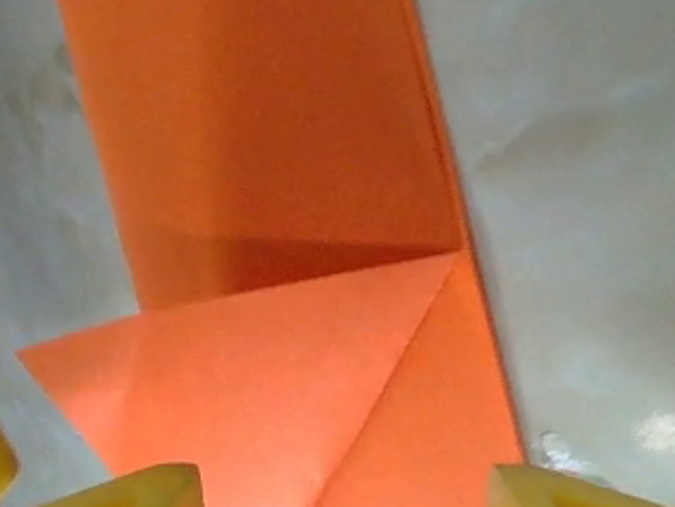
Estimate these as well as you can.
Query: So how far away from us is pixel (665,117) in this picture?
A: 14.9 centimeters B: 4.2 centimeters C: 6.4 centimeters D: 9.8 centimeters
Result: D: 9.8 centimeters
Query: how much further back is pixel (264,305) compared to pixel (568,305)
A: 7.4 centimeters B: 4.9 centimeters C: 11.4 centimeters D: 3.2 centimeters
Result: B: 4.9 centimeters
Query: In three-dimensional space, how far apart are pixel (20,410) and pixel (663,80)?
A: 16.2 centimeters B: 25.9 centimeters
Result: B: 25.9 centimeters
